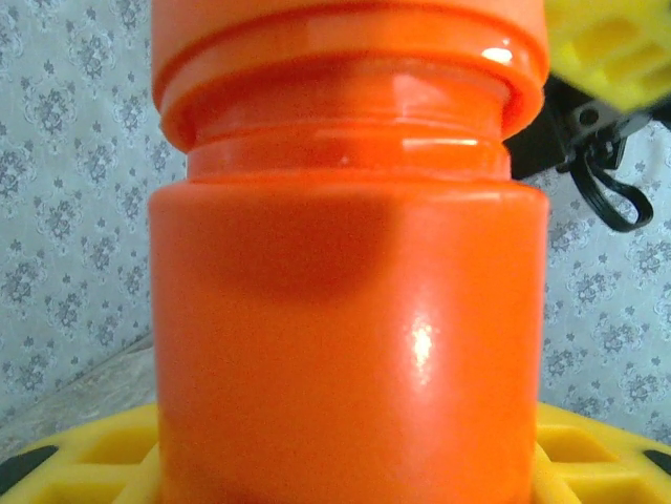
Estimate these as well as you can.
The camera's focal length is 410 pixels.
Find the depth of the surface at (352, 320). Roughly 4.5 centimetres.
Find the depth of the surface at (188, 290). Roughly 4.9 centimetres.
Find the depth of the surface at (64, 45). Roughly 46.3 centimetres.
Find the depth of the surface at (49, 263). Roughly 51.2 centimetres.
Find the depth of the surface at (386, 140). Roughly 4.7 centimetres.
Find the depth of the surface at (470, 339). Roughly 4.8 centimetres.
